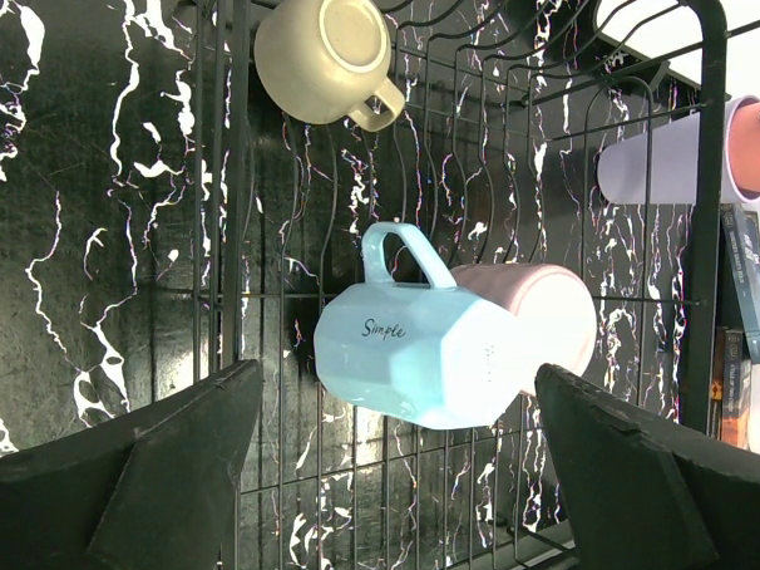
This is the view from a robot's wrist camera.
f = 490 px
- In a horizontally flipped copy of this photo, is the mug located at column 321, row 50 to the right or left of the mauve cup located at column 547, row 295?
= right
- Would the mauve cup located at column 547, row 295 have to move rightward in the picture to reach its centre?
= no
